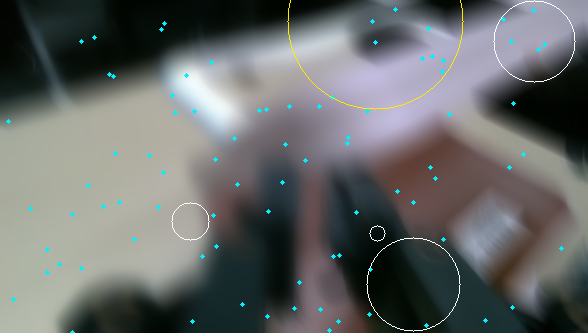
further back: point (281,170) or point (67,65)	Point (67,65)
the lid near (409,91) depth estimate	4.0 inches
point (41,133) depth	17.6 inches
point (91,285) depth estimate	11.9 inches
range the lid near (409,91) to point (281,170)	1.7 inches
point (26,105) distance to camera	59.3 inches
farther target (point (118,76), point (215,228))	Point (118,76)
